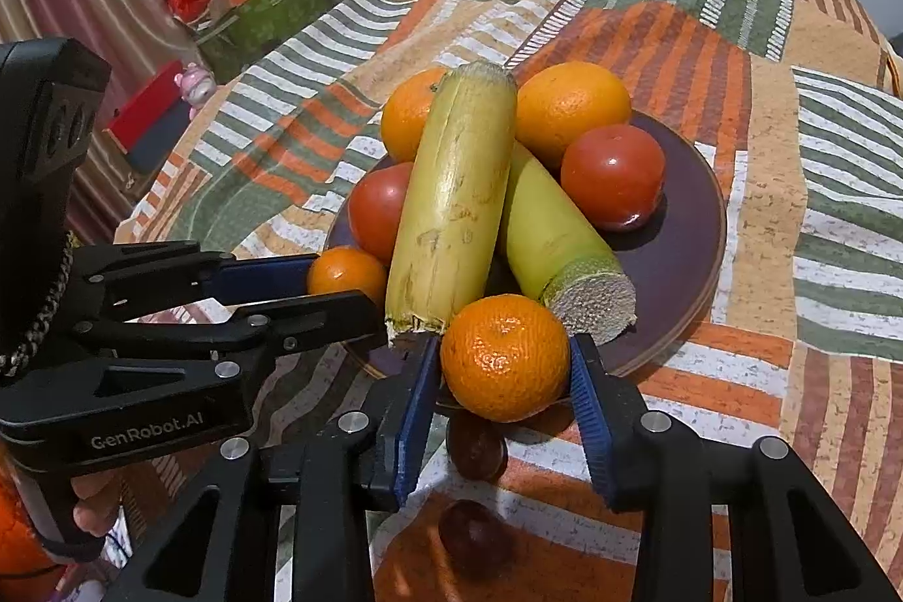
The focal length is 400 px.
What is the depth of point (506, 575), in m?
0.100
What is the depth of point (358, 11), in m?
0.390
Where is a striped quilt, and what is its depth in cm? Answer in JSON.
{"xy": [839, 164], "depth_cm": 16.8}
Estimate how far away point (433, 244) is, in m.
0.127
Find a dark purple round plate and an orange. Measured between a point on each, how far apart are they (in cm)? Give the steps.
Dark purple round plate: pixel (673, 256), depth ~ 15.3 cm
Orange: pixel (506, 347), depth ~ 10.2 cm
Offset in the image plane ~ 7.2 cm
Depth offset = 15.3 - 10.2 = 5.1 cm
Distance = sqrt(offset in the image plane**2 + depth offset**2) = sqrt(7.2**2 + 5.1**2) = 8.8 cm
